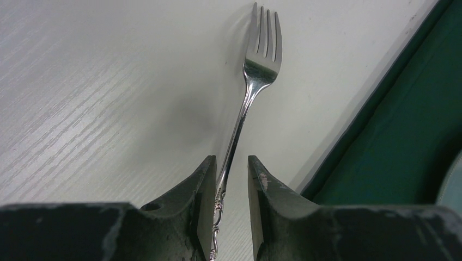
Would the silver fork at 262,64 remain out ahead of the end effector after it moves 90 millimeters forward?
Nope
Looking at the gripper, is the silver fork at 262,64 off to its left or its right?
Right, no doubt.
